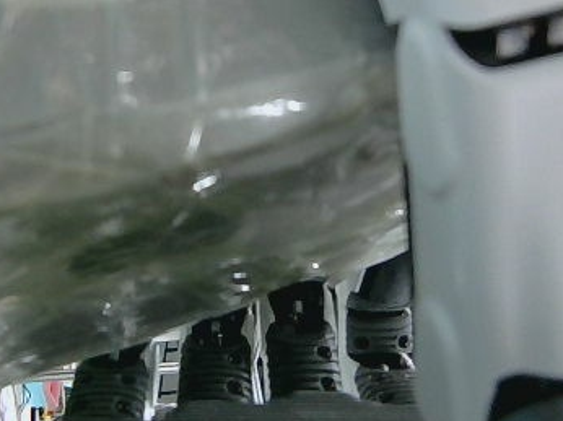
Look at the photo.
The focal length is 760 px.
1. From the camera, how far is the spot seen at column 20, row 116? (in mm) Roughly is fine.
89 mm.
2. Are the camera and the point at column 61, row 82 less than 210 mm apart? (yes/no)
Yes.
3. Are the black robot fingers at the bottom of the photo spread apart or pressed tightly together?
Spread apart
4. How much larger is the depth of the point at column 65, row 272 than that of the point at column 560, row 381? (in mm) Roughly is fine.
37 mm.
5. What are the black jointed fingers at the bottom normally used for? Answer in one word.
Gripping
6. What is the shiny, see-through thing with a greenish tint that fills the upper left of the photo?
Something in clear plastic
